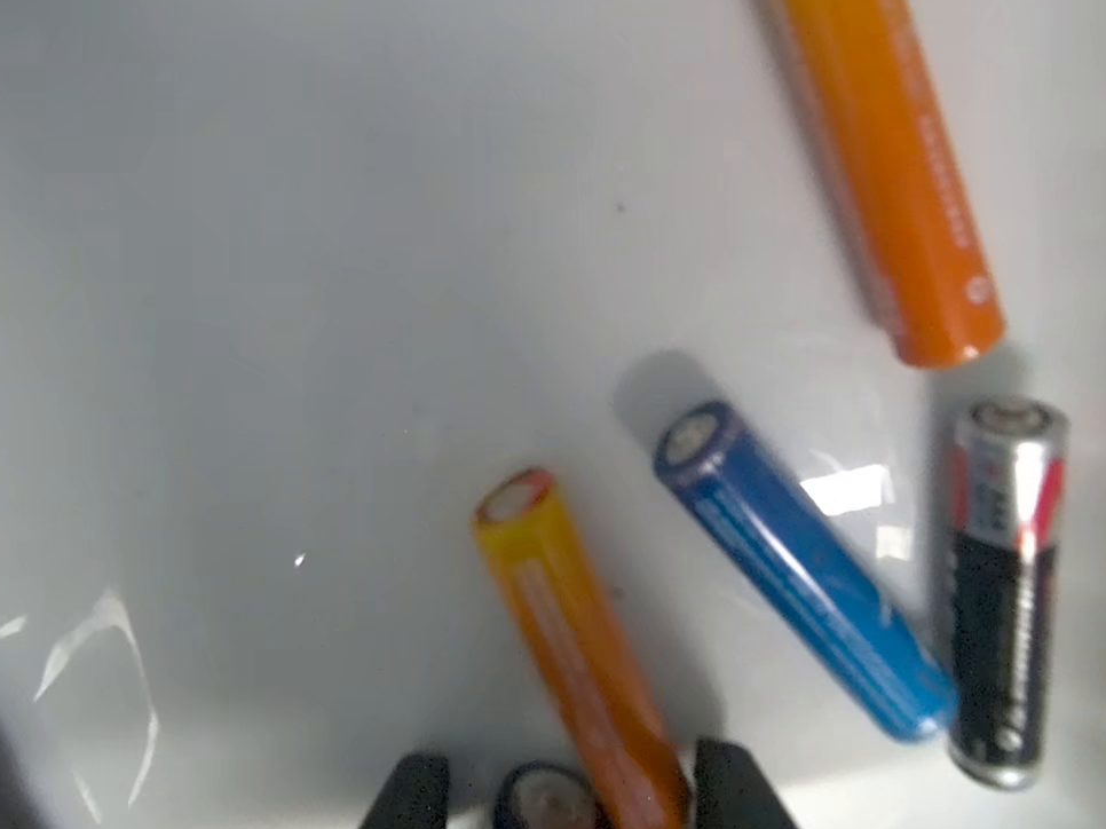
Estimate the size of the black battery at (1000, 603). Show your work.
Physical size: about 4.2 cm
Edge pixels: (989, 785), (1013, 396)
Apparent size = sqrt((1013 - 989)^2 + (785 - 396)^2) = 390 px
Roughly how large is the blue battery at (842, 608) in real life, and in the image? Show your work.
Physical size: about 4.4 cm
Edge pixels: (677, 421), (946, 726)
Apparent size = sqrt((946 - 677)^2 + (726 - 421)^2) = 407 px
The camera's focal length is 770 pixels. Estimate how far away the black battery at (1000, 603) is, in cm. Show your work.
Depth = focal length * physical size / apparent size = 770 * 4.2 / 390 = 8.3 cm
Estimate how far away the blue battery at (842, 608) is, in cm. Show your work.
Depth = focal length * physical size / apparent size = 770 * 4.4 / 407 = 8.3 cm
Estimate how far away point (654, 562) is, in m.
0.084
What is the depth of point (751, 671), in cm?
8.9
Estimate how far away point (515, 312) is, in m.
0.076
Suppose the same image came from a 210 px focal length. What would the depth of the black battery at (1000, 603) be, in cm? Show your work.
Depth = focal length * physical size / apparent size = 210 * 4.2 / 390 = 2.3 cm
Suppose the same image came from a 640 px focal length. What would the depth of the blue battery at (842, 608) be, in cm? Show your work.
Depth = focal length * physical size / apparent size = 640 * 4.4 / 407 = 6.9 cm
